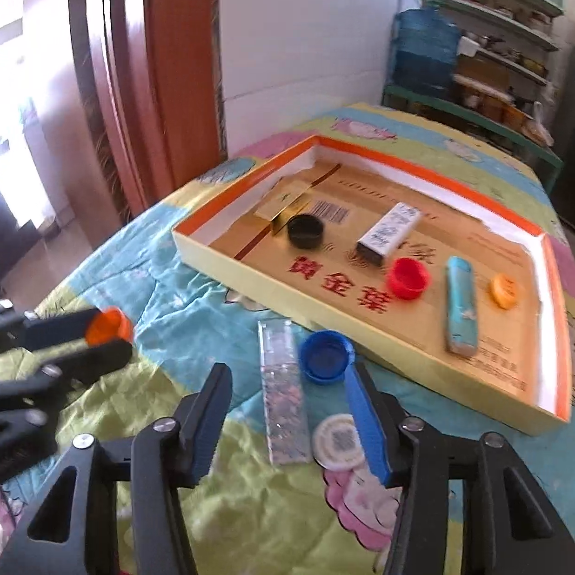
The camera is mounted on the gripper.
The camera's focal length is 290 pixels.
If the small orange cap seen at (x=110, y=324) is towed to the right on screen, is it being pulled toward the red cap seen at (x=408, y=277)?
Yes

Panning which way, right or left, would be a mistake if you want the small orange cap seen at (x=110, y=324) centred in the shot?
Right

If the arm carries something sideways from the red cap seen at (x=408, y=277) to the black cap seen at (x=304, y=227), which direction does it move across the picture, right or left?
Left

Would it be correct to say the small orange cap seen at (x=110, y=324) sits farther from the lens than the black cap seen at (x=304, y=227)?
No

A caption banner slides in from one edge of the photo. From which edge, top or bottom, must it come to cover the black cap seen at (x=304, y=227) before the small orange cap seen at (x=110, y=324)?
Top

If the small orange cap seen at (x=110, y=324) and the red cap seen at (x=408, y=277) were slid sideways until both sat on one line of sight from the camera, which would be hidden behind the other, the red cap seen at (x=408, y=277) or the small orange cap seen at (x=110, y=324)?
The red cap

